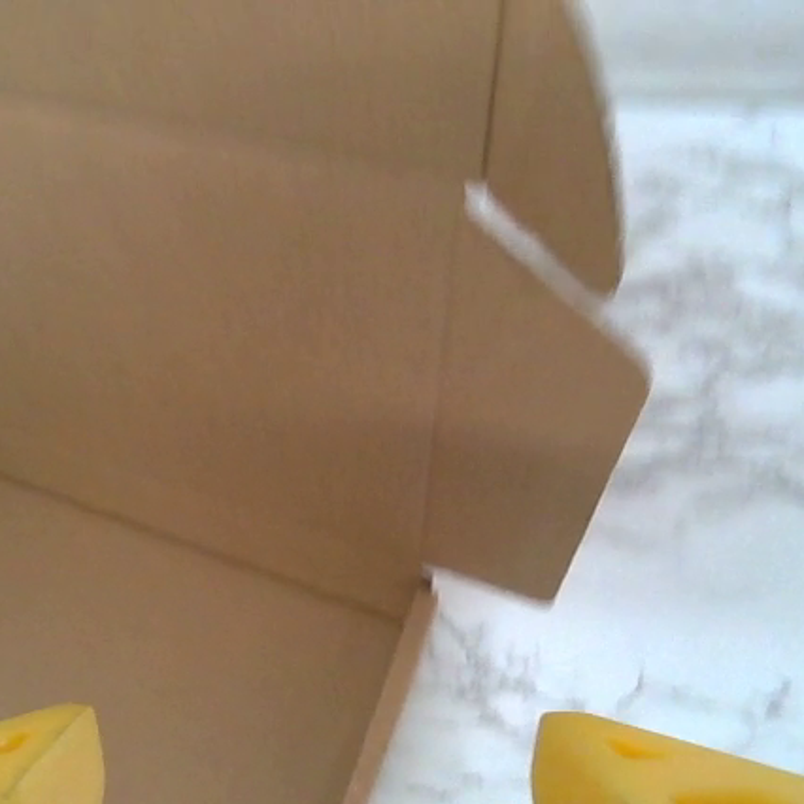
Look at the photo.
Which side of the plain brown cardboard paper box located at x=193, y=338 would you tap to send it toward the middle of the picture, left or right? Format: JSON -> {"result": "left"}
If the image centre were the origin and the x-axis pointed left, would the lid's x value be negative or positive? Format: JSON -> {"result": "positive"}
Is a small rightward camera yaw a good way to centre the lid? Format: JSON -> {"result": "no"}
